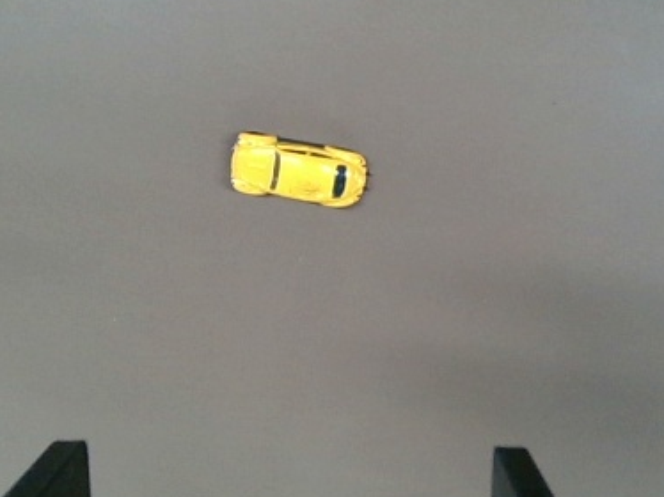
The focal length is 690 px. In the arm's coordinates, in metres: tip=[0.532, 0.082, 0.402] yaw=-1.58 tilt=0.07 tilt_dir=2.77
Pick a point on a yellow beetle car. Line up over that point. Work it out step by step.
Yellow beetle car: pixel (315, 173)
Spot straight below the gripper: (334, 200)
Gap right in the image ~ -0.014 m
Gap up in the image ~ 0.023 m
Image right, in the arm's axes = (cos(yaw), sin(yaw)) = (cos(-1.58), sin(-1.58)) = (-0.009, -1.000)
Image up, in the arm's axes = (-sin(yaw), cos(yaw)) = (1.000, -0.009)
Move = gap right * image right + gap up * image up = -0.014 * (-0.009, -1.000) + 0.023 * (1.000, -0.009) = (0.023, 0.014) m
Target = tip + move = (0.532, 0.082) + (0.023, 0.014) = (0.555, 0.096) m
Distance to move = sqrt(0.023**2 + 0.014**2) = 0.027 m
Lined up before moving (within 0.02 m)? 0.027 >= 0.02, so no
